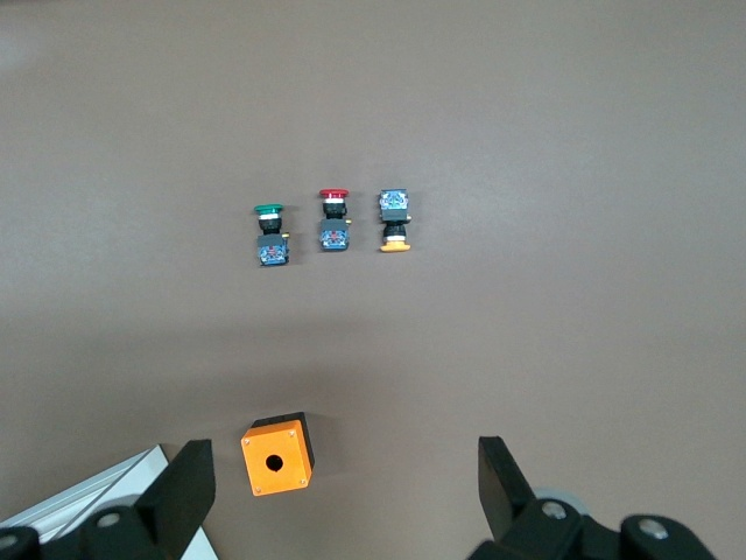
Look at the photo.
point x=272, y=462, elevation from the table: 5.6 centimetres
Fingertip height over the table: 44.9 centimetres
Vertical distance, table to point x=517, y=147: 0.0 centimetres
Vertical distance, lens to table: 60.7 centimetres
